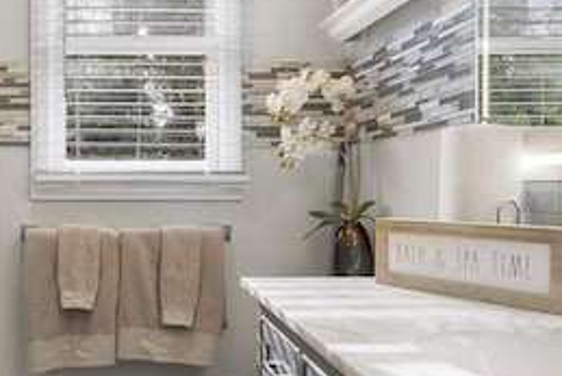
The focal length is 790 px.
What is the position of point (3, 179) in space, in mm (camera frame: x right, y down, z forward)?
(-925, -30, 2512)

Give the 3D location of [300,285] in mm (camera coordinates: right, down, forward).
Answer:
(34, 196, 1600)

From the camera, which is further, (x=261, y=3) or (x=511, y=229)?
(x=261, y=3)

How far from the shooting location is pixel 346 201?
2609 millimetres

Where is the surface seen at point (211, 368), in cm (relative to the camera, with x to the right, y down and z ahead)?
(-24, 62, 267)

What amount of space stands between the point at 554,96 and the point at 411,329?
0.66 metres

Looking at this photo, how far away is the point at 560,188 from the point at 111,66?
5.03 feet

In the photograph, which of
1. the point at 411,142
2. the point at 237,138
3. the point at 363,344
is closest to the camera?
the point at 363,344

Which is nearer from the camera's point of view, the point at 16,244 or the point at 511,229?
the point at 511,229

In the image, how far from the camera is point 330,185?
9.03ft

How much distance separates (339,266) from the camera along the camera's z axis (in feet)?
8.01

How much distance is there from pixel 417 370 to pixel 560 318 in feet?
1.55

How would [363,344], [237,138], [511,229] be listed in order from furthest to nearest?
[237,138]
[511,229]
[363,344]

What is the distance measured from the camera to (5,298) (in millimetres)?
2527

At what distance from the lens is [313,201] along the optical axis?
273 centimetres

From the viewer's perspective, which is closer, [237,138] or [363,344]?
[363,344]

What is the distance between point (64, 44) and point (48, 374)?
111cm

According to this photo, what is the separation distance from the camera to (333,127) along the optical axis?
265 cm

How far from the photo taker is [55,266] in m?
2.46

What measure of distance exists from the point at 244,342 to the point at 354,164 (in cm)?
71

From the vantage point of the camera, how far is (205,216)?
2.65 metres

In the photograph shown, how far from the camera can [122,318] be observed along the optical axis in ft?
8.24

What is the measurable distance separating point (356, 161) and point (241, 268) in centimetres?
52
